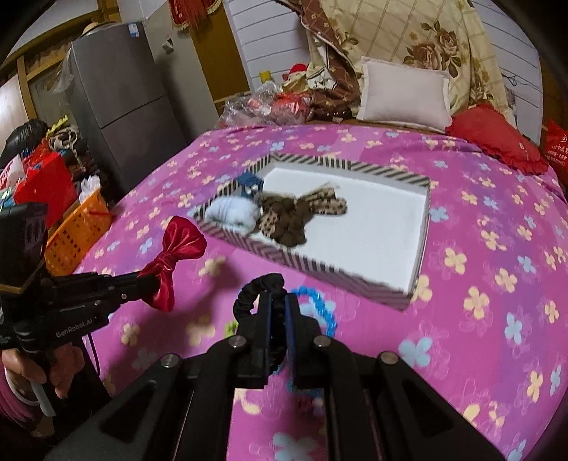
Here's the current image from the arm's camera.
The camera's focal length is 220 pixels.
Would you say pixel (103, 261) is behind pixel (167, 181), depth-wise, from the camera's view? Write 1 for yes and 0 for no.
Answer: 0
What's the depth to pixel (375, 255)? I need it in inches. Just the number.
Answer: 9.7
Estimate the camera's range to pixel (340, 302). I need it in inches. Just the number.
Answer: 8.6
Compare the depth of pixel (201, 280) and pixel (152, 127); which is closer to the camera?
Answer: pixel (201, 280)
Compute the depth of pixel (123, 365) in camera coordinates. I need it in inches. Just the number.
Answer: 8.1
Now find how far pixel (201, 280) is from pixel (167, 181). I need it in inches. Just the number.
Answer: 19.1
